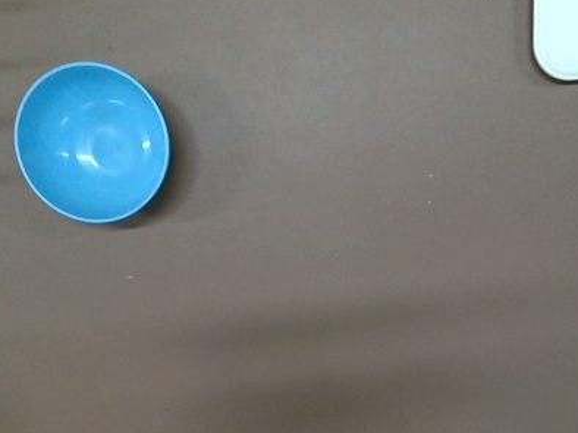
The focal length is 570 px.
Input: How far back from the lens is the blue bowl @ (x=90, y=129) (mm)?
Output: 525 millimetres
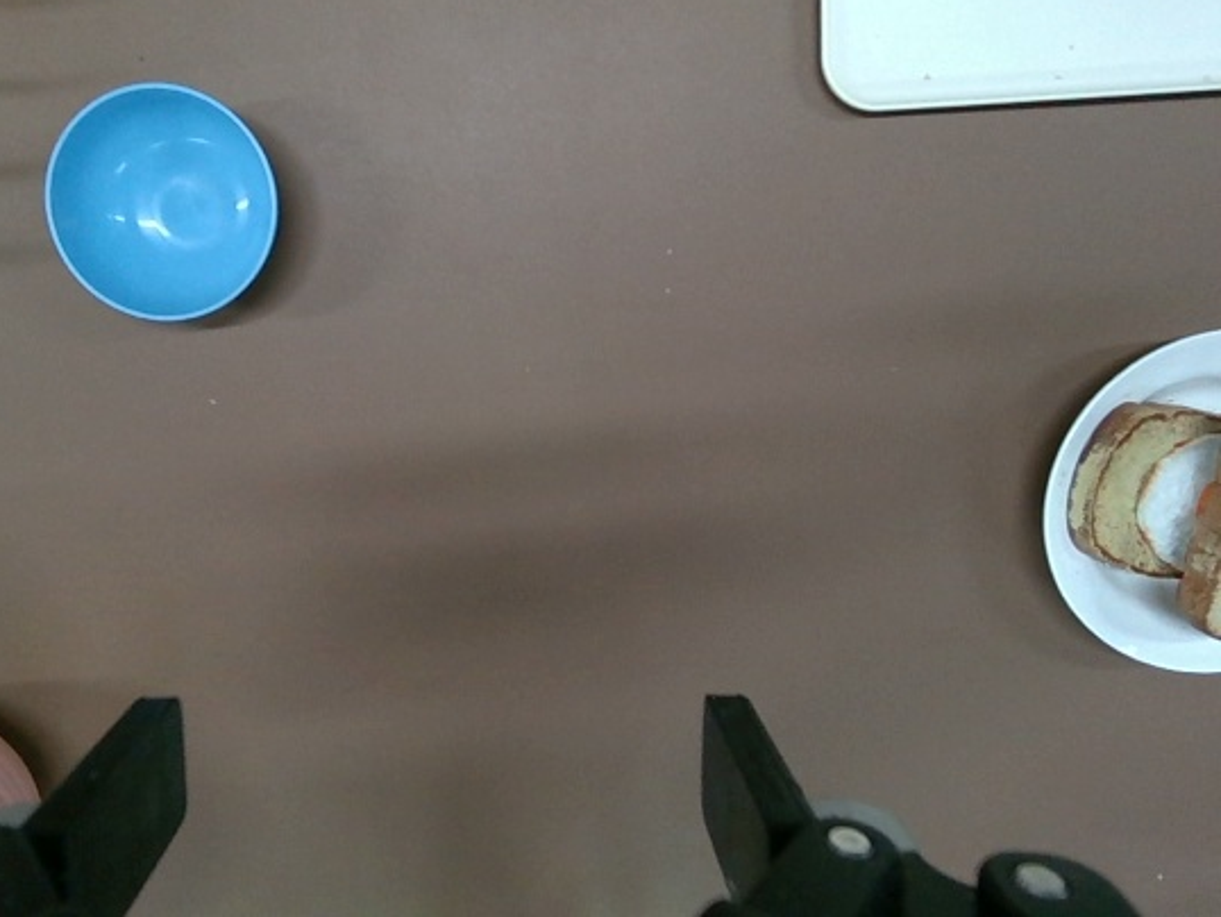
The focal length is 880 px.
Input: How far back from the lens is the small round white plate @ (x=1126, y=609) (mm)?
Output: 563 millimetres
